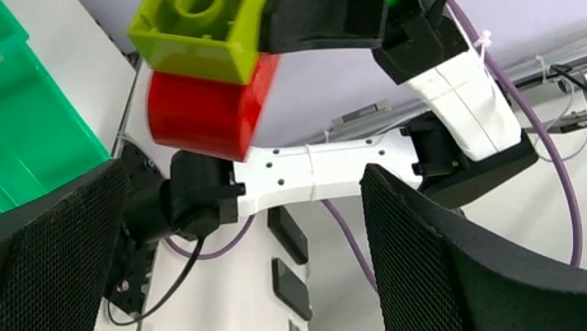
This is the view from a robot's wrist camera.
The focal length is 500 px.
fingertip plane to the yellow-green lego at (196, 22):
2.3 cm.
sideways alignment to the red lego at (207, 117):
Left by 1.0 cm.
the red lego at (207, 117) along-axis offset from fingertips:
0.8 cm.
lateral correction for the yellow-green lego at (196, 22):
Left.
